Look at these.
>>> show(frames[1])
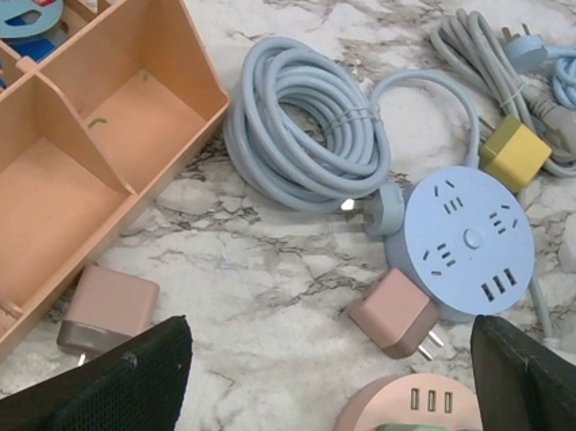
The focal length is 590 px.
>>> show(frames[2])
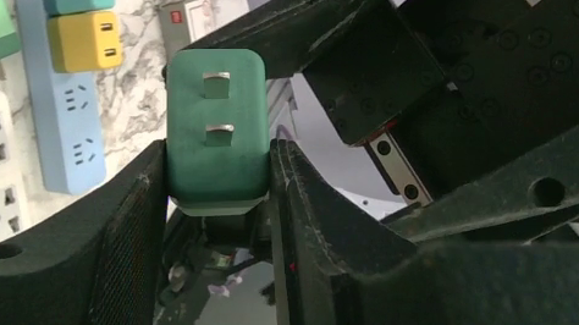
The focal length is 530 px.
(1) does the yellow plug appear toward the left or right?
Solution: left
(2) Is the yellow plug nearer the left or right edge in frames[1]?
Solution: right
